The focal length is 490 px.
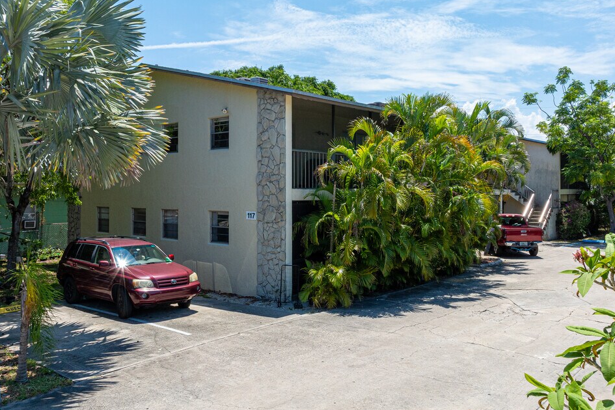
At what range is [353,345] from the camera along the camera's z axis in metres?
9.25

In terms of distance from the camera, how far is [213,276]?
49.3ft

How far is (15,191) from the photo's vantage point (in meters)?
15.1

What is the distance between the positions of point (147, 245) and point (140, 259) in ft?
2.30

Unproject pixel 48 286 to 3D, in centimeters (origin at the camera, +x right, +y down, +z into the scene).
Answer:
(-406, 128, 782)

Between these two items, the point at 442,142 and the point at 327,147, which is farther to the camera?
the point at 327,147

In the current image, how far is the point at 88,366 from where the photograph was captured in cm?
854

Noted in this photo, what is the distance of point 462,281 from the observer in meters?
16.1

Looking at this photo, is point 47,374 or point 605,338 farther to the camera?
point 47,374

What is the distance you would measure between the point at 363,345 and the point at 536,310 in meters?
5.29

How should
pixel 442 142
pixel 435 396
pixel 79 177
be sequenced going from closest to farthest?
1. pixel 435 396
2. pixel 79 177
3. pixel 442 142

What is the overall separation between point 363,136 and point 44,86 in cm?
1316

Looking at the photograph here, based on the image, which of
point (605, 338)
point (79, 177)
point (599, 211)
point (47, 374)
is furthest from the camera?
point (599, 211)

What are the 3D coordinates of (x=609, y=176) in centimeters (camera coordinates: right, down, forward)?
(1580, -152, 2522)

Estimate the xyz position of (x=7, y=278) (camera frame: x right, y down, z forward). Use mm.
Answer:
(-8581, 2108, 14283)

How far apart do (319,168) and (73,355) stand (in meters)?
7.11

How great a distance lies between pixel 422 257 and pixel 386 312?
77.1 inches

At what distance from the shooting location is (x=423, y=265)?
13123 mm

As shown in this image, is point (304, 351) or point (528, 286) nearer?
point (304, 351)

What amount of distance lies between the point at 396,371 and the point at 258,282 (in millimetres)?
6568

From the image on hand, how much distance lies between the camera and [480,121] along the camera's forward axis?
17376mm

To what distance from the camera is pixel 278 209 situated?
13286mm

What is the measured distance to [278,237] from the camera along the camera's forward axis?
13.3 m
